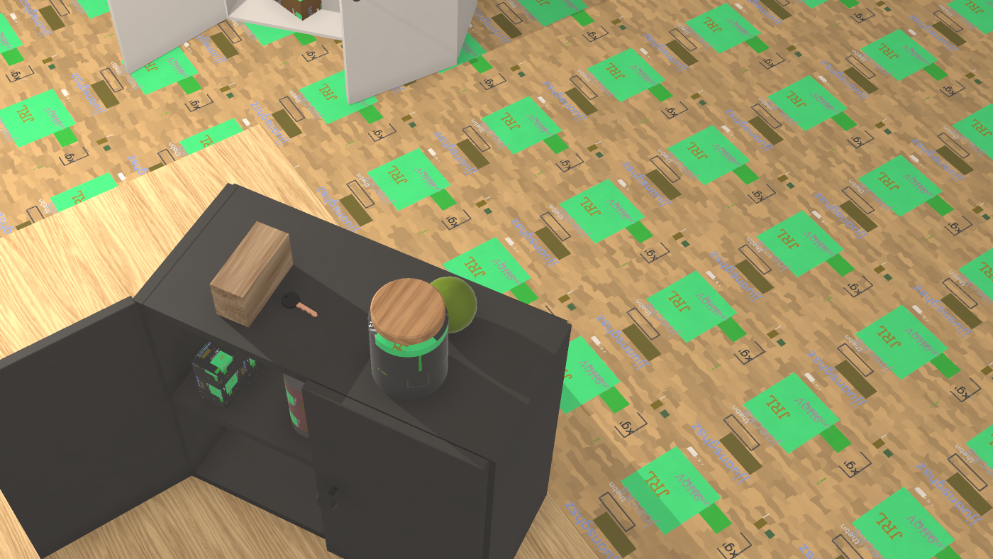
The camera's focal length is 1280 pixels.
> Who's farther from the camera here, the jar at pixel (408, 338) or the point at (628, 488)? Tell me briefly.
The point at (628, 488) is further.
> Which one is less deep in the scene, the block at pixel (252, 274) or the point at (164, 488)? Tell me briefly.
The block at pixel (252, 274) is closer to the camera.
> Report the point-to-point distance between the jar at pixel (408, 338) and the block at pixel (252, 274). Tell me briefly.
About 0.24 metres, straight-line.
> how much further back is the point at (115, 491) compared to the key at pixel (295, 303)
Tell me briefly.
0.25 metres farther.
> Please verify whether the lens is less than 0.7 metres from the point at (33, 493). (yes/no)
No.
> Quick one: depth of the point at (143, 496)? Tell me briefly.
Roughly 1.84 metres.
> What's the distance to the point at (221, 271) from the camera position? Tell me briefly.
Looks like 1.49 metres.
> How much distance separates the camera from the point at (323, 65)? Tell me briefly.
The point at (323, 65) sits about 3.33 metres away.
